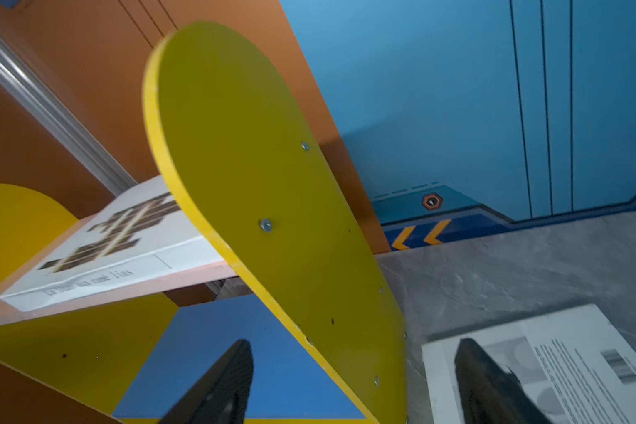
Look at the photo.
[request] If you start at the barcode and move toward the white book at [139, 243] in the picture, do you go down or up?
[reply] up
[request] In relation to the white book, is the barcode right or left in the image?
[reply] right
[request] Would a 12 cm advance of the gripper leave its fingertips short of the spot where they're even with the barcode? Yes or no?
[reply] yes
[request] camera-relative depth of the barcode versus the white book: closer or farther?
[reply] farther
